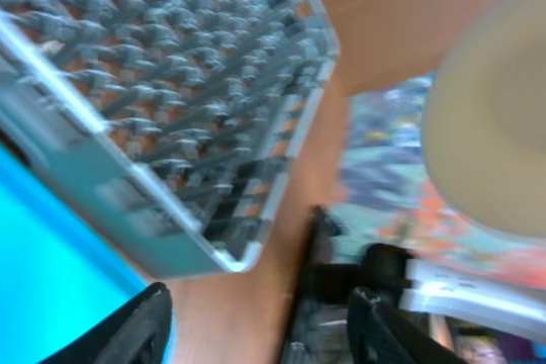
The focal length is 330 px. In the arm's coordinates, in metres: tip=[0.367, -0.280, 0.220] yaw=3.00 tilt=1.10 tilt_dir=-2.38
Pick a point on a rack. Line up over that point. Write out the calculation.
Rack: at (169, 131)
Where the gripper would land: (14, 291)
Offset right in the image ≈ 0.103 m
Offset up in the image ≈ 0.164 m
Image right, in the arm's axes = (cos(yaw), sin(yaw)) = (cos(3.00), sin(3.00)) = (-0.990, 0.141)
Image up, in the arm's axes = (-sin(yaw), cos(yaw)) = (-0.141, -0.990)
Move = offset right × image right + offset up × image up = 0.103 × (-0.990, 0.141) + 0.164 × (-0.141, -0.990) = (-0.125, -0.148) m
Target = tip + move = (0.367, -0.280) + (-0.125, -0.148) = (0.242, -0.428) m
Distance to move = √((-0.125)² + (-0.148)²) = 0.194 m
Lined up already (within 0.02 m)? 0.194 ≥ 0.02, so no
